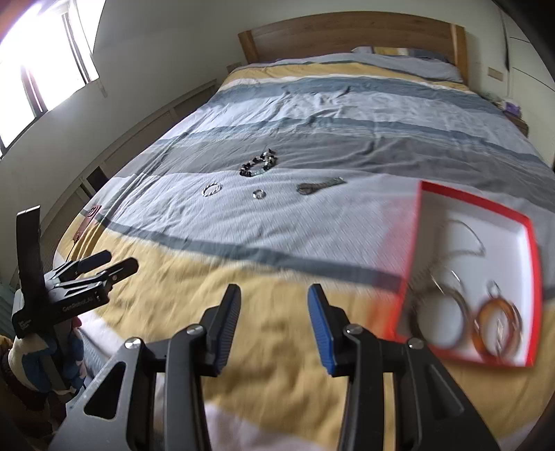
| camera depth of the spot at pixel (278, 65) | 1.124 m. |
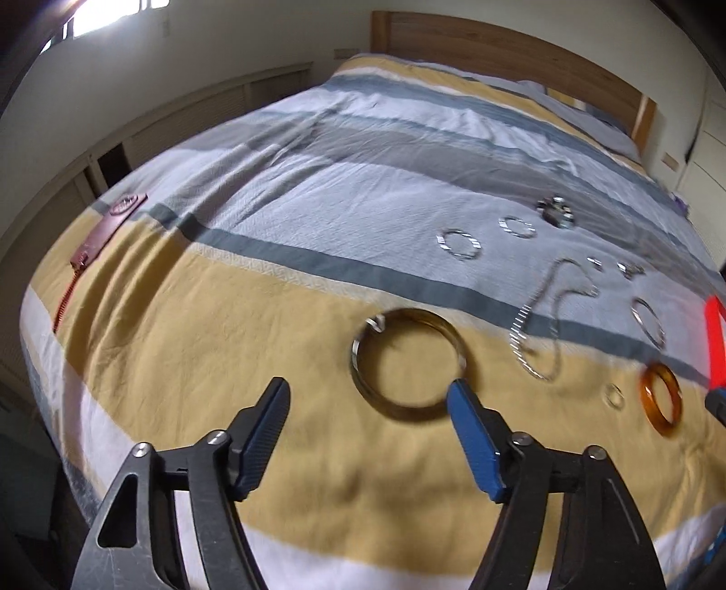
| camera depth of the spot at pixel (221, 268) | 0.218 m. |
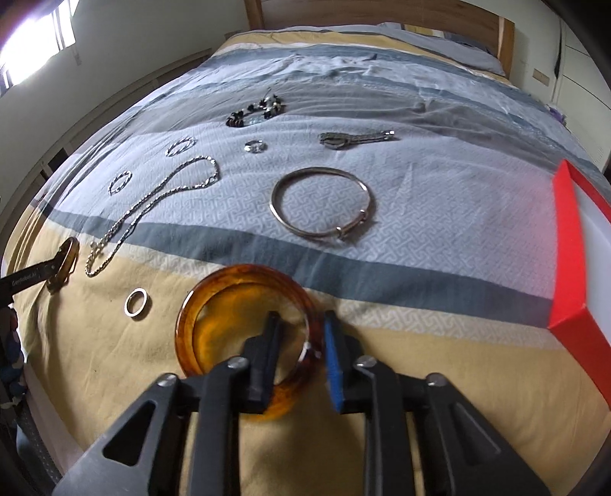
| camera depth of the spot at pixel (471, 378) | 0.082 m. |
